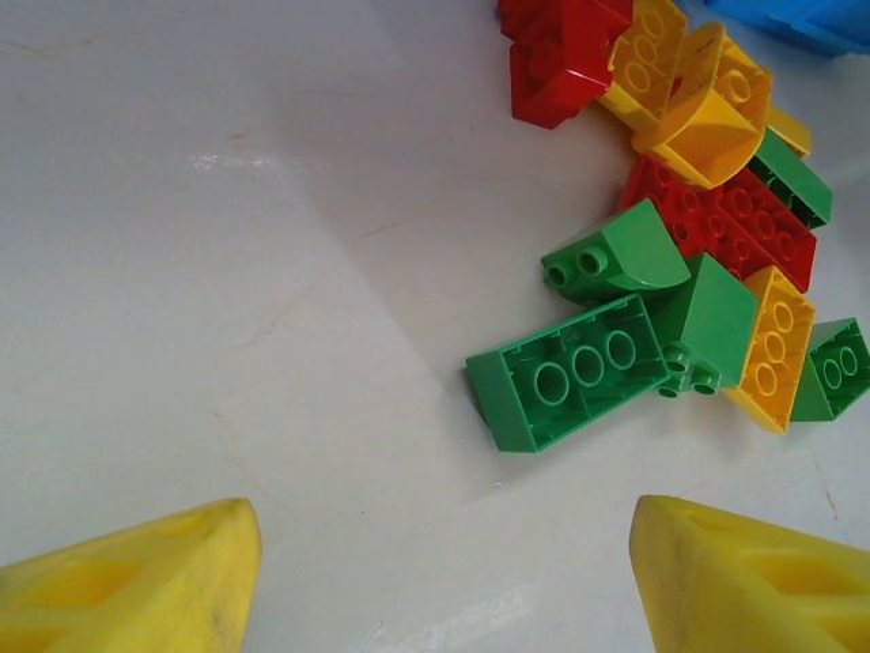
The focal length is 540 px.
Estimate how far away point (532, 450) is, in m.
0.152
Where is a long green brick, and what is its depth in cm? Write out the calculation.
Location: (571, 374)
Edge pixels: (551, 329), (587, 422)
Span in pixels = sqrt((587 - 551)^2 + (422 - 329)^2) = 100 px
Actual span ≈ 3.0 cm
Depth = focal length * actual span / span in pixels = 540 * 3.0 / 100 = 16.2 cm
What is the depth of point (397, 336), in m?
0.164
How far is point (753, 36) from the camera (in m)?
0.298
